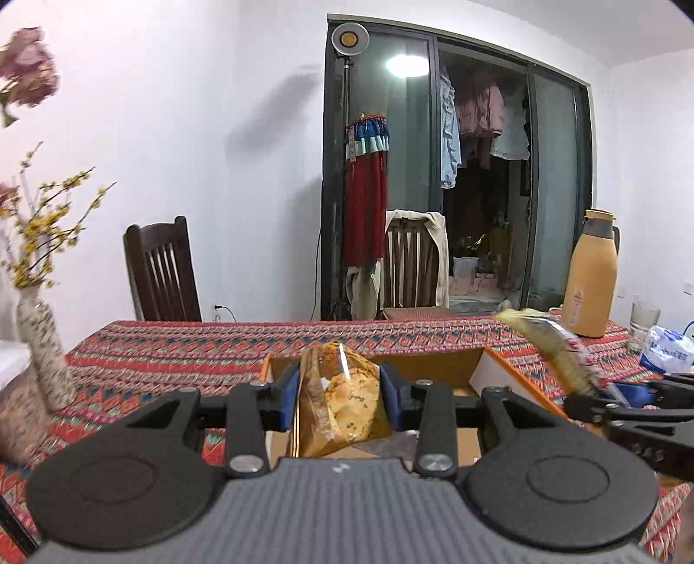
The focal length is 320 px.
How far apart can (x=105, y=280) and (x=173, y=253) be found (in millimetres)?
412

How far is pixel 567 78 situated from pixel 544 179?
1.053m

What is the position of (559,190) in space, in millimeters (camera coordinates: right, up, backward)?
(1806, 828, -2178)

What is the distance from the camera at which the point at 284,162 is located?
1.831 m

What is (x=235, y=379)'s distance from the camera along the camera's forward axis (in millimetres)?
490

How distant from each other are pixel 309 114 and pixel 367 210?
2.561ft

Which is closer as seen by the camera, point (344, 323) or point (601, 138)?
point (344, 323)

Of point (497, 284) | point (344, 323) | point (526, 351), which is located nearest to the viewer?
point (526, 351)

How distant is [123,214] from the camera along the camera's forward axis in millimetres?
725

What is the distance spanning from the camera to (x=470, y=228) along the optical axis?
3.717 meters

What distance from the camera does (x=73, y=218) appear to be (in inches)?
19.80

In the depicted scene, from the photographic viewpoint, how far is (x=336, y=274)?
1899mm

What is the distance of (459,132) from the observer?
2764 millimetres

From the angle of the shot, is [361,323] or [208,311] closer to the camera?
[361,323]

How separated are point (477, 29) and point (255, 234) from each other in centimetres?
227.0

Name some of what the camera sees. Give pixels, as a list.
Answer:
- golden clear-wrapped pastry packet (343, 399)

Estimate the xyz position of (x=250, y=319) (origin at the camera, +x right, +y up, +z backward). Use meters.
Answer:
(-0.593, -0.191, -2.011)

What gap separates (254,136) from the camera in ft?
5.746
